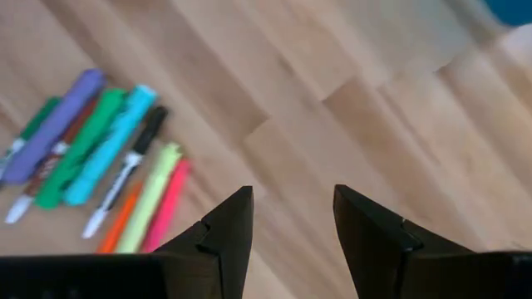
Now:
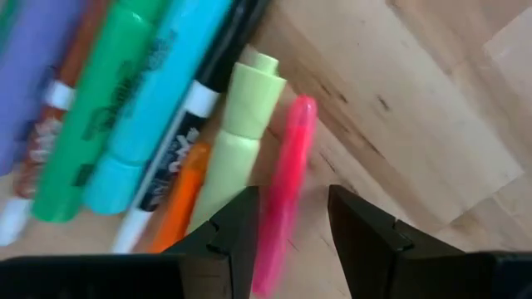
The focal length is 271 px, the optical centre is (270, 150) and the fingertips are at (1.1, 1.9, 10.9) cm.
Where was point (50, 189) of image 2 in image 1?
[46, 192]
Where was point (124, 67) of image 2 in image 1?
[93, 138]
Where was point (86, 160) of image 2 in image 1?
[68, 178]
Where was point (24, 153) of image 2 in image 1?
[34, 173]
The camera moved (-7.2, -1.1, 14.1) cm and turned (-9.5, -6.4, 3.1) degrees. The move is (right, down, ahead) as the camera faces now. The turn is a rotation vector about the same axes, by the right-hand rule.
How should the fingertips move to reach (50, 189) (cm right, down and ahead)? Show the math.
Match in image 1: (46, 192)
Lens distortion: small
Without the rotation = (46, 192) rotated by (9.5, 6.4, -3.1) degrees = (97, 155)
Shift in x = 97 - 50 = 47 px
Pixels from centre = 97 - 270 = -173 px
Depth = (focal length · move right - pixels from centre · move ahead) / shift = (271 · (-7.2) - (-173) · 14.1) / 47 = (-1951.2 - (-2439.3)) / 47 = 488.1 / 47 = 10.4 cm
Right of the camera ≈ -8.6 cm
Down from the camera ≈ 1.5 cm
From the fingertips = (right, down, depth) - fingertips = (-8.6, 1.5, 10.4) - (1.1, 1.9, 10.9) = (-9.7, -0.4, -0.5) cm
Would closing now pinch that exact spot? no
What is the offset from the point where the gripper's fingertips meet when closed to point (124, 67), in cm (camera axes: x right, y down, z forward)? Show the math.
Match in image 1: (93, 138)
Lens distortion: small
Without the rotation = (93, 138) rotated by (9.5, 6.4, -3.1) degrees = (129, 103)
Shift in y = 103 - 67 = 36 px
Pixels from centre = 103 - 150 = -47 px
Depth = (focal length · move down - pixels from centre · move ahead) / shift = (271 · (-1.1) - (-47) · 14.1) / 36 = (-298.1 - (-662.7)) / 36 = 364.6 / 36 = 10.1 cm
Right of the camera = (x - centre x) · depth / focal length = (124 - 270) · 10.1 / 271 = -5.4 cm
Down from the camera = (y - centre y) · depth / focal length = (67 - 150) · 10.1 / 271 = -3.1 cm
From the fingertips = (right, down, depth) - fingertips = (-5.4, -3.1, 10.1) - (1.1, 1.9, 10.9) = (-6.5, -5.0, -0.8) cm
Would closing now pinch that exact spot? no
